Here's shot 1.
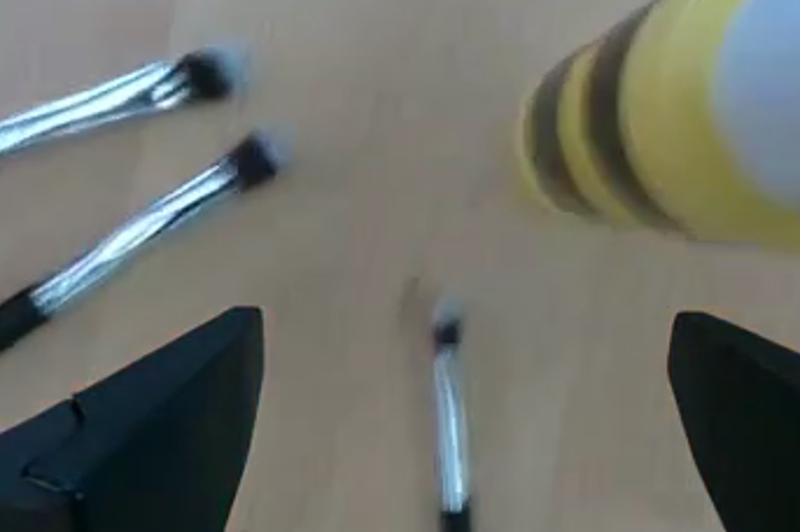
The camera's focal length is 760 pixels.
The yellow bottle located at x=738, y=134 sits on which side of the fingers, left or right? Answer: right
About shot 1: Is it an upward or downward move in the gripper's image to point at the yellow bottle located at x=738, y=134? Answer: up
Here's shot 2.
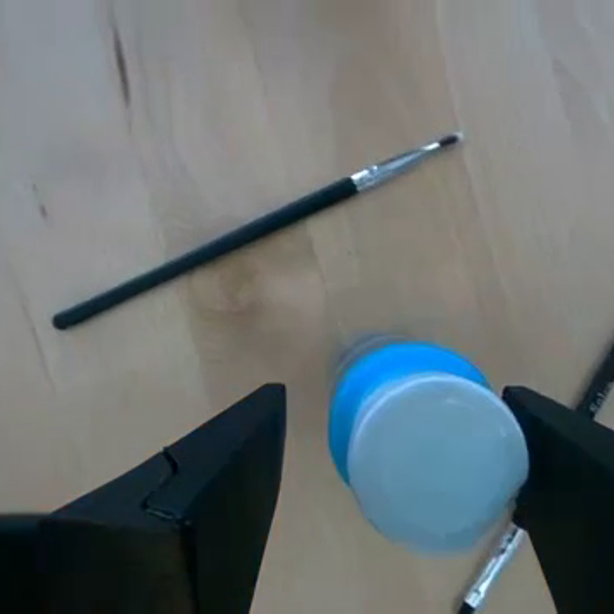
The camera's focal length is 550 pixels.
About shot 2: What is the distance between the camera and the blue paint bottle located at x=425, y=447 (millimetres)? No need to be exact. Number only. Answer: 83
